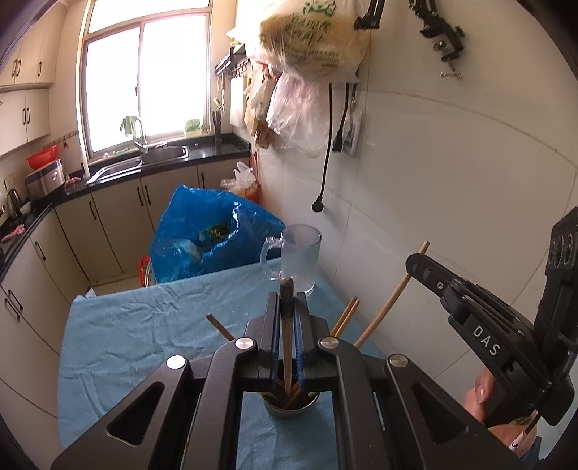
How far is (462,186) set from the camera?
0.879ft

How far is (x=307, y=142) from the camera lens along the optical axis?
1.835ft

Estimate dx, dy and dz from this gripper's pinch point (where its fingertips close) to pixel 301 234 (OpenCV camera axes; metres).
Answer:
(0.031, -0.050, 0.328)

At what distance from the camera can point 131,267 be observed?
4.432ft

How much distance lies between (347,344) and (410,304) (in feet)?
1.452

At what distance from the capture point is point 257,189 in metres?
1.241

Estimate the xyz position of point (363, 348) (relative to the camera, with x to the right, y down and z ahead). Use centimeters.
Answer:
(15.2, 21.3, 38.7)

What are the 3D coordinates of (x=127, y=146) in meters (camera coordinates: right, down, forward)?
(-1.348, -0.805, 1.392)

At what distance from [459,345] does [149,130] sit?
2.172 m

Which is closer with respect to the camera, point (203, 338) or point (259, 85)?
point (203, 338)

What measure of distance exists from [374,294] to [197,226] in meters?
0.610

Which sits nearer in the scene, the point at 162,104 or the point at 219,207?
the point at 219,207

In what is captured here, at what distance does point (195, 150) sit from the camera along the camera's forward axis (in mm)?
1367

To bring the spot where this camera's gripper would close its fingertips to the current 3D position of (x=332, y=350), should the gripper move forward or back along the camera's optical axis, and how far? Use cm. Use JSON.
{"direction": "back", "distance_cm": 5.7}

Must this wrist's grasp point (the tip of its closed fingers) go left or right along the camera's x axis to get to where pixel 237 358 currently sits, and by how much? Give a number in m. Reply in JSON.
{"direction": "left", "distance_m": 0.017}

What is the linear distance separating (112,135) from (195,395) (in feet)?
6.926

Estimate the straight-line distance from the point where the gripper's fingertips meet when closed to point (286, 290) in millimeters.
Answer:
22

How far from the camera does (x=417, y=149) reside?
0.334 meters

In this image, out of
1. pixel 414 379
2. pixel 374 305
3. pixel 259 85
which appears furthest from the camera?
pixel 259 85

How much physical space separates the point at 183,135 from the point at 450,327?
2.020 meters

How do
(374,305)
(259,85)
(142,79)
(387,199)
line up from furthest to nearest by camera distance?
1. (142,79)
2. (259,85)
3. (374,305)
4. (387,199)

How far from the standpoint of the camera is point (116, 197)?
3.474 ft

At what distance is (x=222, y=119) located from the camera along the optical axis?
1.497m

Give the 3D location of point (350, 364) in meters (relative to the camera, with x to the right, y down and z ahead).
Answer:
(0.022, 0.042, 0.065)

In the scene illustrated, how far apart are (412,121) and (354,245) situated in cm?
35.5

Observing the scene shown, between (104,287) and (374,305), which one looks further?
(104,287)

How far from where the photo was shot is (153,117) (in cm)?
136.9
